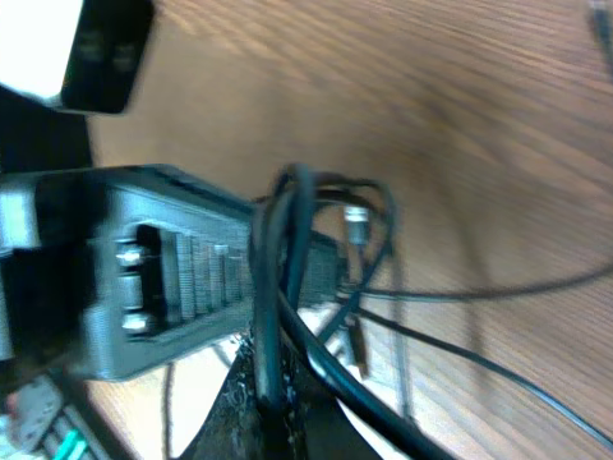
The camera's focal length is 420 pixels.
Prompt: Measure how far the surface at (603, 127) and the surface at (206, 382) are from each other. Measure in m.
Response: 0.362

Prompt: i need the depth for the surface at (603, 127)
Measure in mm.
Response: 305

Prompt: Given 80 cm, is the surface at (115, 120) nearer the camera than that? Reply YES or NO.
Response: YES

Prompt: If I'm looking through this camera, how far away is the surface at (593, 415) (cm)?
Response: 27.1

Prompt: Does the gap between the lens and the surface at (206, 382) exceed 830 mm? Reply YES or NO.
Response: NO

